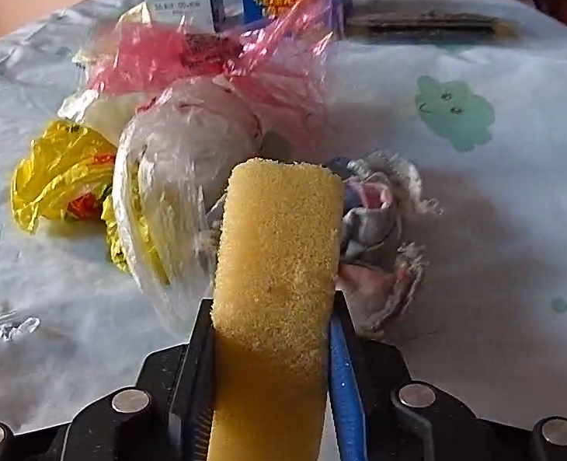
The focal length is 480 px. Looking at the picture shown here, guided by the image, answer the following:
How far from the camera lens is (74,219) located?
211 mm

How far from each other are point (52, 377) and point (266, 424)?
0.095m

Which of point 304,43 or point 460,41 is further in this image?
point 460,41

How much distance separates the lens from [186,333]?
6.45 inches

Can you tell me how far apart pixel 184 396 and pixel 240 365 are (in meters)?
0.025

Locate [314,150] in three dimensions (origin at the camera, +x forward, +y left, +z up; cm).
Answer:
(23.4, -1.5, 3.9)

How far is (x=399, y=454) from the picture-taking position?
0.238 feet

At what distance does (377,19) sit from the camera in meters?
0.323

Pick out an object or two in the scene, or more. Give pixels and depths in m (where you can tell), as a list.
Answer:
- long yellow sponge block (276, 302): 0.108 m
- pink plastic bag (226, 61): 0.205 m
- crumpled clear plastic bag (179, 178)
- crumpled yellow plastic wrapper (63, 178): 0.190 m
- balled-up patterned rag (381, 225): 0.161 m

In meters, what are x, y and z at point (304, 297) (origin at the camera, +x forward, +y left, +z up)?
(0.109, -0.005, -0.015)

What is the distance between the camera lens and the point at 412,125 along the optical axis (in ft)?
0.799

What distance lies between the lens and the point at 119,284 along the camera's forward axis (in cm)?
18.5

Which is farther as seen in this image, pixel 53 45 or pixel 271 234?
pixel 53 45

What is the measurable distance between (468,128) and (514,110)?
0.116ft

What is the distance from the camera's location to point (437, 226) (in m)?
0.194

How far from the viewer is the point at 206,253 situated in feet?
0.543

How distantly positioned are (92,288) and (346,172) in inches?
4.35

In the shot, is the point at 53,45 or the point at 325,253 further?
the point at 53,45
